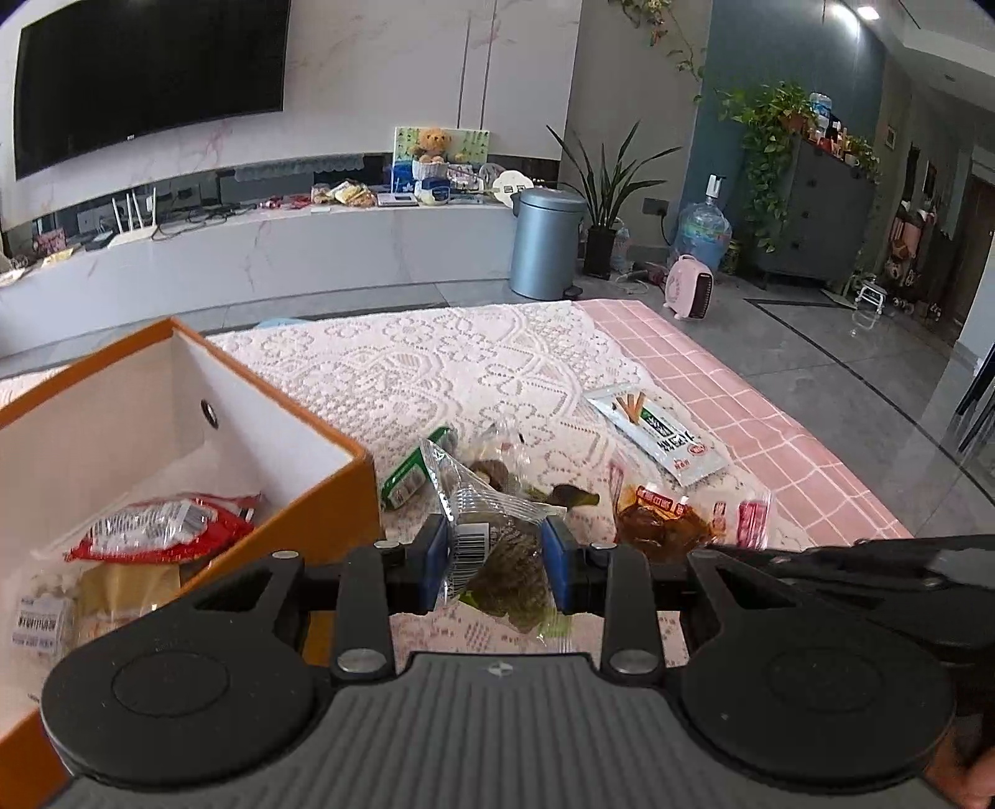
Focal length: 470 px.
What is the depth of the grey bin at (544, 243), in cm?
168.9
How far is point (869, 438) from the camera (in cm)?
118.6
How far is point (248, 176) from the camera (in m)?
1.404
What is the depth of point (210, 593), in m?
0.072
